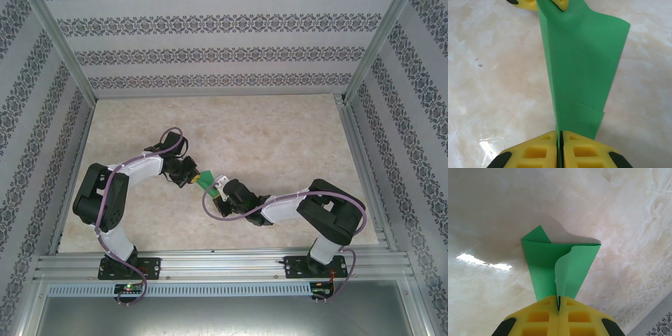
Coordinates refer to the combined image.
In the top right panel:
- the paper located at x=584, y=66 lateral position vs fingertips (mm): right by 22
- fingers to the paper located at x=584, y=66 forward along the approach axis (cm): 5.2
